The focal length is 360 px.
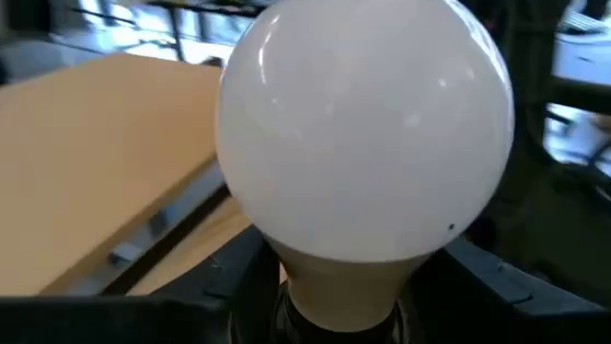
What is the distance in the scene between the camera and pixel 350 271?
65mm

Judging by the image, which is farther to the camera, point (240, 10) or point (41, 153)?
point (240, 10)

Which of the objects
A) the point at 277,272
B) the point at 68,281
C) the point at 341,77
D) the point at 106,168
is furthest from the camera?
the point at 106,168

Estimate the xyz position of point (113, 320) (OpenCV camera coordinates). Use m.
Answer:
(-0.019, 0.015, 0.035)

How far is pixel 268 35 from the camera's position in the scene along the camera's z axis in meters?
0.063

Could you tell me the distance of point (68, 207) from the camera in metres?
0.544

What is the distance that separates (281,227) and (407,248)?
22 mm

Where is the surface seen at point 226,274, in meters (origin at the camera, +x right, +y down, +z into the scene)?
(-0.015, 0.020, 0.068)

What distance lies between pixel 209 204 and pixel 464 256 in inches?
24.68

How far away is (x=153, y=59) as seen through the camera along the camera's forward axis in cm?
113.7

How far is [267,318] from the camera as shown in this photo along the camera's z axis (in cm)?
8.8

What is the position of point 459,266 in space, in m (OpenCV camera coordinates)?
(0.031, 0.019, 0.072)

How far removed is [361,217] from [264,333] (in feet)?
0.149

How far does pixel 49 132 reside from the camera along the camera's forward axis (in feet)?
2.411

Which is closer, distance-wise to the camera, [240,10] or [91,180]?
[91,180]

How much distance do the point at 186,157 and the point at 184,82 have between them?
0.396 metres

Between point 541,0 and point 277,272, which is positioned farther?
point 541,0

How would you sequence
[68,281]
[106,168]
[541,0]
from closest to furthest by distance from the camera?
[541,0] → [68,281] → [106,168]

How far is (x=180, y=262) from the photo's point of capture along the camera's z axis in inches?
21.84

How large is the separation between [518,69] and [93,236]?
21.70 inches

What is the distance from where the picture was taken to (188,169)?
645 millimetres

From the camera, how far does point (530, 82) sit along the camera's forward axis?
11.65 inches

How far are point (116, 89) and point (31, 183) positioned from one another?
1.384 ft
